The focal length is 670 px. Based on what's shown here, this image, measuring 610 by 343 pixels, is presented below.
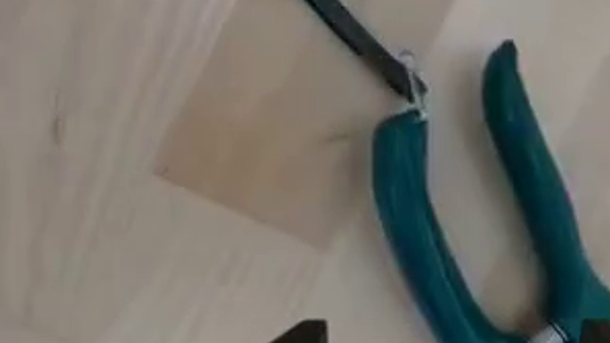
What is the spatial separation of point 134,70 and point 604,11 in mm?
130

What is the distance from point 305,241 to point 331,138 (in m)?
0.03

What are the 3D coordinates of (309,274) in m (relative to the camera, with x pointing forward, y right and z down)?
(0.182, 0.001, 0.028)

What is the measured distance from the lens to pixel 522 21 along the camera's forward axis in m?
0.18

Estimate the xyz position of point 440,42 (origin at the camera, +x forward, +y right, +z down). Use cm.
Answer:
(18.0, 3.7, -3.5)

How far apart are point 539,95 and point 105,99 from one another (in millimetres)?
116

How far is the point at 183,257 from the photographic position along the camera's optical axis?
0.18 m

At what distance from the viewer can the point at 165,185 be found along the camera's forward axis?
0.17 meters

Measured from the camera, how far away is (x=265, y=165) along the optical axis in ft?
0.58

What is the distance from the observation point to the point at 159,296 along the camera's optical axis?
0.579 feet

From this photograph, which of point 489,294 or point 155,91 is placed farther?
point 489,294

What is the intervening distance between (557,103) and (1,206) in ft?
0.49

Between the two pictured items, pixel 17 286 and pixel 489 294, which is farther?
pixel 489 294

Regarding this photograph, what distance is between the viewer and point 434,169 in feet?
0.60

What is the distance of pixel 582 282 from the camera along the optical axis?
0.18m

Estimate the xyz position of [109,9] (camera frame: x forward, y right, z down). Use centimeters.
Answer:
(16.7, -4.5, -3.8)

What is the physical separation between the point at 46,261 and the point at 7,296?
0.50 inches

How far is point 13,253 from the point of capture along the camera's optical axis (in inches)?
6.68

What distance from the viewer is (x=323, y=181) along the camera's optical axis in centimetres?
18.0

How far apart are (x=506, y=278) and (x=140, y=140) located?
4.34 inches
